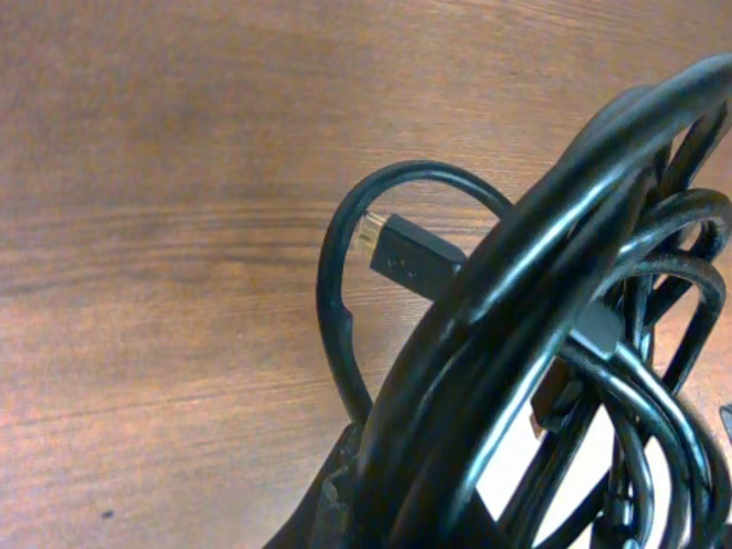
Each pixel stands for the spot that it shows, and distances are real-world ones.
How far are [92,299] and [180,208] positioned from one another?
0.064 m

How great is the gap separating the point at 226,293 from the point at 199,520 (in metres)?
0.125

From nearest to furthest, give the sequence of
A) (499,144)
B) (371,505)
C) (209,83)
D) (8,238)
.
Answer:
(371,505) → (8,238) → (209,83) → (499,144)

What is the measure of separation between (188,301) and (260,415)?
76 millimetres

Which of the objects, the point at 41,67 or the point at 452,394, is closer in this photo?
the point at 452,394

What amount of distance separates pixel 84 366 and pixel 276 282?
0.343ft

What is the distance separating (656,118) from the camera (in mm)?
70

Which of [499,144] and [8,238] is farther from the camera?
[499,144]

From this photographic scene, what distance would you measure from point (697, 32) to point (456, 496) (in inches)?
21.22

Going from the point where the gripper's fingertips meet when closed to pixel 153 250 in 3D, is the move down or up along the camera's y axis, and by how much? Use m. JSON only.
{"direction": "up", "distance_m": 0.046}

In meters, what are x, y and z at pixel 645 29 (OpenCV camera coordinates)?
(0.243, -0.213, 0.409)

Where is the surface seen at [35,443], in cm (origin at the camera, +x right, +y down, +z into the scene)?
(-15.9, 8.2, 25.1)

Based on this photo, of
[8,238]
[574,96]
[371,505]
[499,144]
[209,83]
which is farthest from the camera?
[574,96]

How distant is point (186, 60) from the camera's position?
10.93 inches

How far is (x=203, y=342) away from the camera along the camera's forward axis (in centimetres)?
27.9

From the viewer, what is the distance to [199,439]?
277mm

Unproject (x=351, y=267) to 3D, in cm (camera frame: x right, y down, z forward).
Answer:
(-0.8, -0.4, 31.0)

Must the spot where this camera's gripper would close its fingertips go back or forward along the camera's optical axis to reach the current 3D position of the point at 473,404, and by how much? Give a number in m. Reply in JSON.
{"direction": "back", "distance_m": 0.027}

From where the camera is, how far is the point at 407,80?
326mm

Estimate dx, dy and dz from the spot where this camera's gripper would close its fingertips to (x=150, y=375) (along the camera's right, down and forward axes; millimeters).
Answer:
(-119, 20, 174)

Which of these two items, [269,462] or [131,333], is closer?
[131,333]

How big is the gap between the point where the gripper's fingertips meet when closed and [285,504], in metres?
0.229

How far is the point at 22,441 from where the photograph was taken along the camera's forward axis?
249 millimetres

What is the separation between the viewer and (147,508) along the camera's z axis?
0.878ft

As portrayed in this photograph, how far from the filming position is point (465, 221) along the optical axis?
1.116 feet

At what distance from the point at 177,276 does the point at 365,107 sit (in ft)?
0.500

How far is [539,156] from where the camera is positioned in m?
0.365
